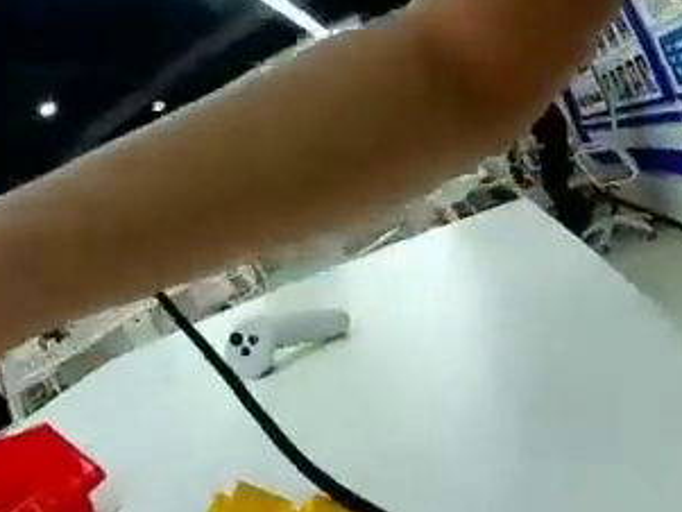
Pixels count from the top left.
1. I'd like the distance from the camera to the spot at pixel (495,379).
26.6 centimeters
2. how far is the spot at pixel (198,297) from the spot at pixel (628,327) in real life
457.9 centimeters
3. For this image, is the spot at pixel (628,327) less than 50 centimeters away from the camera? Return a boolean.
true
